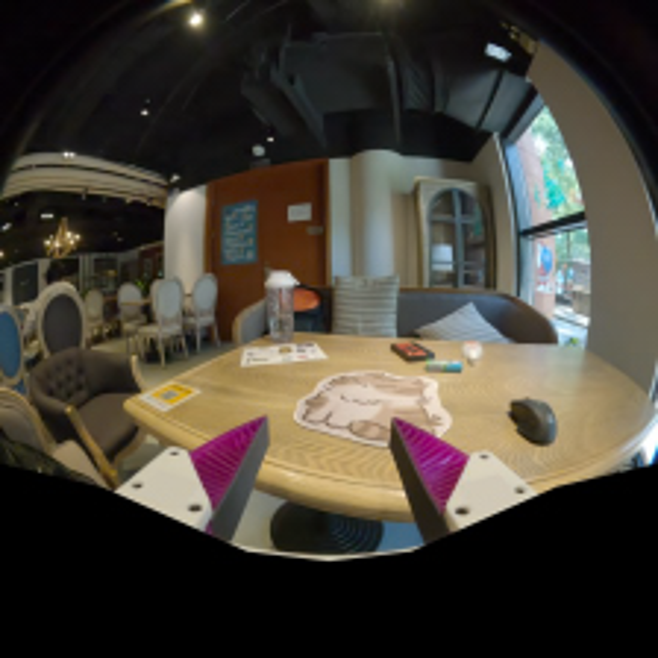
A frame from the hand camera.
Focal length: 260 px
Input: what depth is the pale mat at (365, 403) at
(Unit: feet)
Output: About 1.4 ft.
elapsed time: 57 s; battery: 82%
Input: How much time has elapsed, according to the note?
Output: 57 seconds
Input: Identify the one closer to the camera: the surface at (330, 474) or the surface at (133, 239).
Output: The surface at (330, 474).
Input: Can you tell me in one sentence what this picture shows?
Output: A gripper with two purple-padded fingers reaches toward a wooden table holding a computer mouse, a clear bottle and a cat-shaped mat, in a café-like room with chairs and a sofa.
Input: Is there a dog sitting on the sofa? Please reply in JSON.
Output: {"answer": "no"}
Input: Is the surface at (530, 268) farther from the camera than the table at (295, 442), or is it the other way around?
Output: The surface at (530, 268).
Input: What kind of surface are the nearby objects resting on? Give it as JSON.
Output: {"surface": "wooden table"}
